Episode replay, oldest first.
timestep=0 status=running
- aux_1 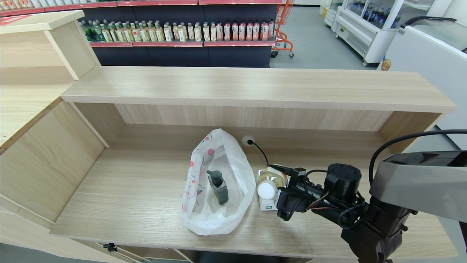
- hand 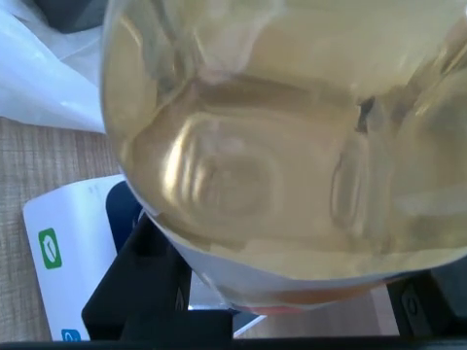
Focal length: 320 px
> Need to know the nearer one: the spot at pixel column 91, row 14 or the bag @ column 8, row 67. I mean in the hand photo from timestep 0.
The bag @ column 8, row 67 is closer.
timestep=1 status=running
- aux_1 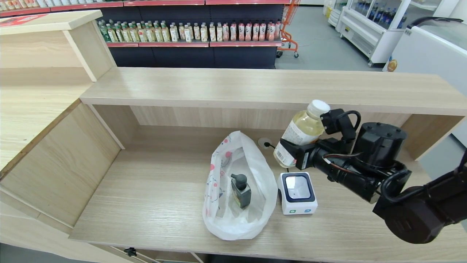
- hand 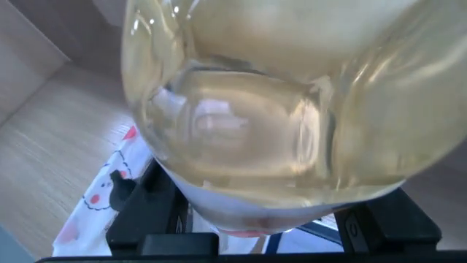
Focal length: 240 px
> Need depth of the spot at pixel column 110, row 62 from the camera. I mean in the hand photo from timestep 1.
55.7 cm or so.
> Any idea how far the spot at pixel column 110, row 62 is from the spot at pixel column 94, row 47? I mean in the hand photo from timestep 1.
The distance is about 9.9 cm.
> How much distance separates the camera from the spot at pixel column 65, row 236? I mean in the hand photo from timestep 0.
I'd say 13.3 cm.
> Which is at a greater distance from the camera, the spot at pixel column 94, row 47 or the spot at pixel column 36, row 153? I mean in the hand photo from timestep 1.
The spot at pixel column 94, row 47 is the more distant one.
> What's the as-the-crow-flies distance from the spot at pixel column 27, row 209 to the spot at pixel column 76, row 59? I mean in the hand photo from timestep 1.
36.6 cm
